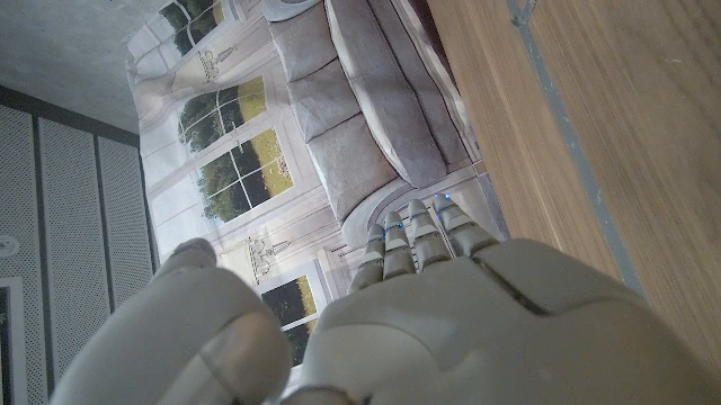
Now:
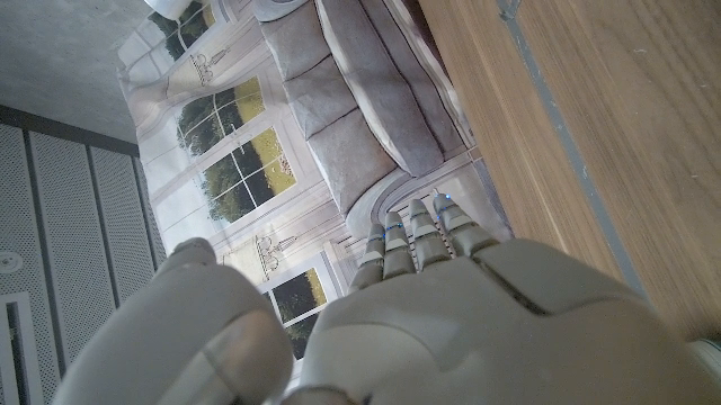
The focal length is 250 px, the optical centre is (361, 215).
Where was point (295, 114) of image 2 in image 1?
[297, 115]
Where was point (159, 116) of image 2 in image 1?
[162, 110]
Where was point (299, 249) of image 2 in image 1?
[291, 254]
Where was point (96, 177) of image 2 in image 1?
[101, 166]
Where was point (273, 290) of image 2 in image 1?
[262, 296]
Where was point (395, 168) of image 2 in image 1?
[396, 177]
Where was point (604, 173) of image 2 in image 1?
[622, 200]
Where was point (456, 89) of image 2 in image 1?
[464, 99]
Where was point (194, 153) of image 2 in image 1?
[193, 149]
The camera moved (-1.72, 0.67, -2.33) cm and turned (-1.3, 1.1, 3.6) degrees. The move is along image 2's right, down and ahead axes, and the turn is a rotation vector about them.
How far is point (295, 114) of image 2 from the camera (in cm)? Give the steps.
In image 1: (297, 115)
Lens distortion: small, but non-square pixels can throw off triangulation
Depth ≈ 60.5 cm
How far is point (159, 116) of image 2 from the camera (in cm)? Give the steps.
In image 1: (162, 110)
Lens distortion: small, but non-square pixels can throw off triangulation
Depth ≈ 72.0 cm
